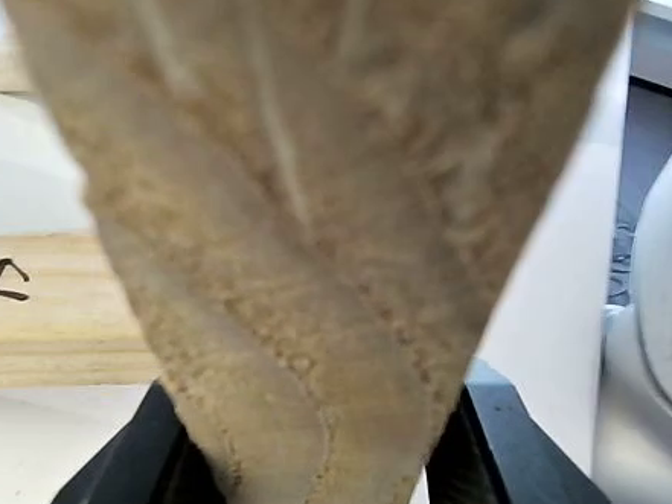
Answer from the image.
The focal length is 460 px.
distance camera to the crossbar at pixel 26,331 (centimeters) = 12.3
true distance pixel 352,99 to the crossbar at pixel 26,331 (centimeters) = 12.4
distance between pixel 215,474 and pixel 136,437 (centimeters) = 1.2
